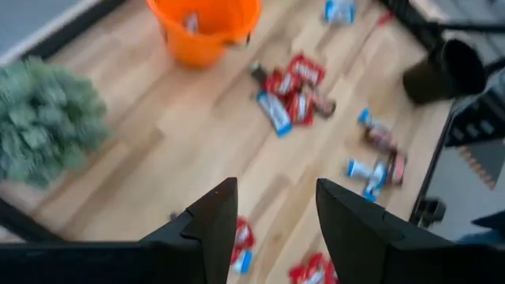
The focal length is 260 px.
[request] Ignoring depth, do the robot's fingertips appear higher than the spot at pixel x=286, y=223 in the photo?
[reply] yes
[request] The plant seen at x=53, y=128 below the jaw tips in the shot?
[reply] no
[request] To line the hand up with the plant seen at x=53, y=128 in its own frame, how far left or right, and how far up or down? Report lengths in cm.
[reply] left: 22.5, down: 2.1
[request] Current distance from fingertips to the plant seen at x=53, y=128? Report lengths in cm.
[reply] 27.7
